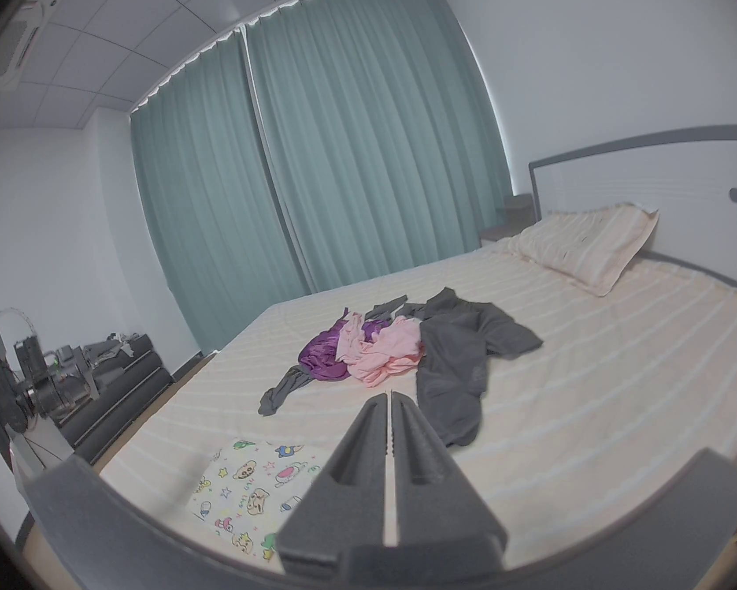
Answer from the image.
Prompt: From this vantage point, how far off is pixel (239, 126) (m)? Reply in plain English.
Response: It's 1.42 m away.

Prompt: Estimate the distance that separates pixel (193, 293) and pixel (534, 229). I need it in m. Reply in plain English.
Response: 2.83 m or so.

Prompt: Estimate depth: pixel (309, 265). I need it in m. Reply in plain English.
Response: 1.77 m, roughly.

Prompt: Pixel (309, 265) is how far from pixel (239, 126) (m)? Reply in plain English.
Response: roughly 1.29 m

Prompt: Compare pixel (193, 293) with pixel (262, 398): which one is closer to the camera? Reply in plain English.
Response: I'd say pixel (262, 398).

